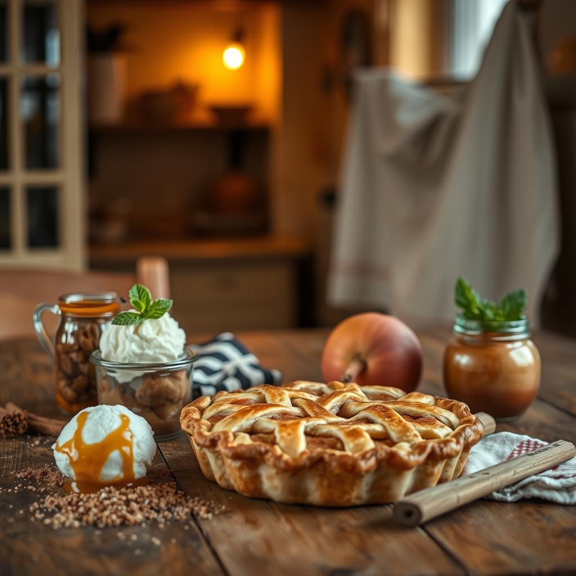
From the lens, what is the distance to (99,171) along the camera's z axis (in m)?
3.99

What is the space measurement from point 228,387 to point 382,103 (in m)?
1.55

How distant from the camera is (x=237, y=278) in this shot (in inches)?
139

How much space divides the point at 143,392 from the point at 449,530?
1.20ft

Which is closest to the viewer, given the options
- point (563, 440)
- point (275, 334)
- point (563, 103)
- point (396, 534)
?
point (396, 534)

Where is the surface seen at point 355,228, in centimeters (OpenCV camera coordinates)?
(22, -19, 262)

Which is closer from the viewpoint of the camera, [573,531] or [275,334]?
[573,531]

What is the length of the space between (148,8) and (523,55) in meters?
2.45

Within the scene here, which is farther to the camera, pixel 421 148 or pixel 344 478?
pixel 421 148

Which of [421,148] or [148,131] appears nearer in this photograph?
[421,148]

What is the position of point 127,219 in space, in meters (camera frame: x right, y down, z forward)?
(-0.81, -0.34, 4.05)

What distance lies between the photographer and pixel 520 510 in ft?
2.30

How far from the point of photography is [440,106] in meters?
2.23

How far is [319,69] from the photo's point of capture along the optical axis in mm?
3799

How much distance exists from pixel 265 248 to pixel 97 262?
0.74 m

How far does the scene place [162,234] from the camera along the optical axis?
13.1 ft

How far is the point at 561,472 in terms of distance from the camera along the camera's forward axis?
750 millimetres

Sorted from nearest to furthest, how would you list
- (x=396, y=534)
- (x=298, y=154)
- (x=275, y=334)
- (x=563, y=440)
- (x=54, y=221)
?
(x=396, y=534) < (x=563, y=440) < (x=275, y=334) < (x=54, y=221) < (x=298, y=154)

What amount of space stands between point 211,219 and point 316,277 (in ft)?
2.00

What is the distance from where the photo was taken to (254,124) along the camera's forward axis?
12.8 ft

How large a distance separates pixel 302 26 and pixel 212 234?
41.7 inches

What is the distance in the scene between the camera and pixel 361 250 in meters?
2.64

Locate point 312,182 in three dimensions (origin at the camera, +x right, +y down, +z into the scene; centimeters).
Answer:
(12, -51, 388)
